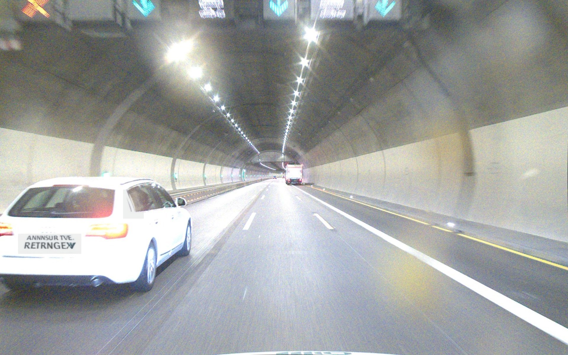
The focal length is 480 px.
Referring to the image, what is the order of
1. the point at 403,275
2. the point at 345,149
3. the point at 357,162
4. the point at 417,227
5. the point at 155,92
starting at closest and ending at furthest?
1. the point at 403,275
2. the point at 417,227
3. the point at 155,92
4. the point at 357,162
5. the point at 345,149

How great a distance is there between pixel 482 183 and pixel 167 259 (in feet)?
39.0

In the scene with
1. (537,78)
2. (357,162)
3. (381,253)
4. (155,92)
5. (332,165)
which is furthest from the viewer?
(332,165)

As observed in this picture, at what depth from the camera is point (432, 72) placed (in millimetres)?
16757

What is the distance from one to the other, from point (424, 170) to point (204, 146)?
129ft

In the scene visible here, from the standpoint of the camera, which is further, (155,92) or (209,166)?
(209,166)

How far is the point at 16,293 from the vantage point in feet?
13.4

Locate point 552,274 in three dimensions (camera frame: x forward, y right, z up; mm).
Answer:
(7903, 4362, -1580)

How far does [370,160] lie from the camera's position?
34.5 meters

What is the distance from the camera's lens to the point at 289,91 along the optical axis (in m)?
37.2

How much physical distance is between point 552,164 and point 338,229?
5879mm

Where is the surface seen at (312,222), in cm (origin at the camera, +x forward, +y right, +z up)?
(1643, 81, -156)

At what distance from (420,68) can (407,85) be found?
236 centimetres

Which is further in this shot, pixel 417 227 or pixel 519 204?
pixel 417 227

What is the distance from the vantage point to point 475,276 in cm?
762

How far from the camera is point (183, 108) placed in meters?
36.2

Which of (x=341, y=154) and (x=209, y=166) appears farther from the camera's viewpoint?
(x=209, y=166)

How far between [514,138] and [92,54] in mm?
15662

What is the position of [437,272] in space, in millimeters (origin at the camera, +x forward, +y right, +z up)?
(7810, 2433, -1530)

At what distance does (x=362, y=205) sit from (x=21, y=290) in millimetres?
22967

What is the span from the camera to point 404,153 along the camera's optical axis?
2523 cm

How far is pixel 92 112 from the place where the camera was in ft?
76.0

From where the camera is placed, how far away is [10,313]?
13.3 ft
